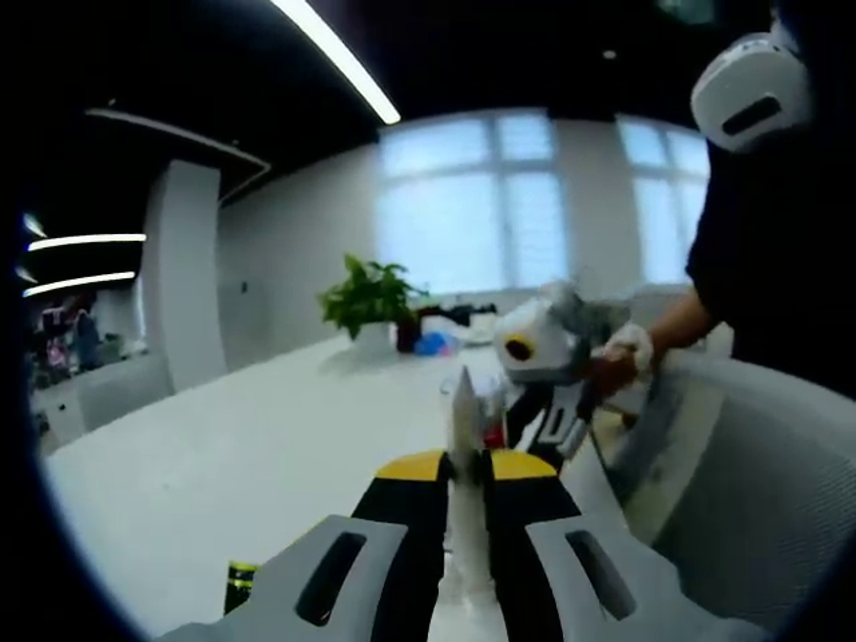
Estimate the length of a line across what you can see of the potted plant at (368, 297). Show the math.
True size ≈ 30.9 cm
Edges: (344, 281), (413, 327)
Size in pixels = √((413 - 344)² + (327 - 281)²) = 83 px
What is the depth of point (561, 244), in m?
2.13
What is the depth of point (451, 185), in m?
2.16
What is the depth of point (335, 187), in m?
2.23
